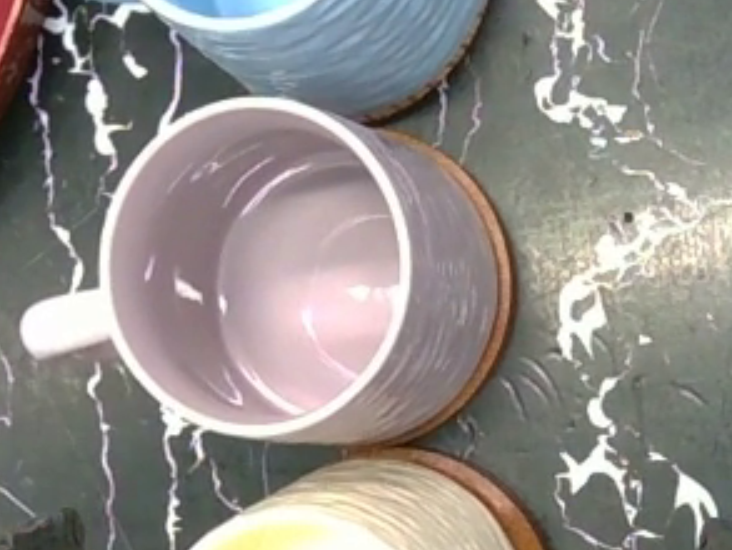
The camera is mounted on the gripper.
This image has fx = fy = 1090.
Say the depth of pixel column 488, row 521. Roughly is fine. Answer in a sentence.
The distance between the lens and pixel column 488, row 521 is 33cm.
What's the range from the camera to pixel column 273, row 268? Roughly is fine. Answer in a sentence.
The image puts pixel column 273, row 268 at a depth of 37cm.
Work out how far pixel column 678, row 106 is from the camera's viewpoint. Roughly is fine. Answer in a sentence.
From the viewpoint of this photo, pixel column 678, row 106 is 35cm away.
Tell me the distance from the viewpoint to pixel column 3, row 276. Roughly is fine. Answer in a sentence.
The camera is separated from pixel column 3, row 276 by 43cm.
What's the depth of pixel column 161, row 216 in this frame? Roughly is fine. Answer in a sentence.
The range from the camera to pixel column 161, row 216 is 32cm.
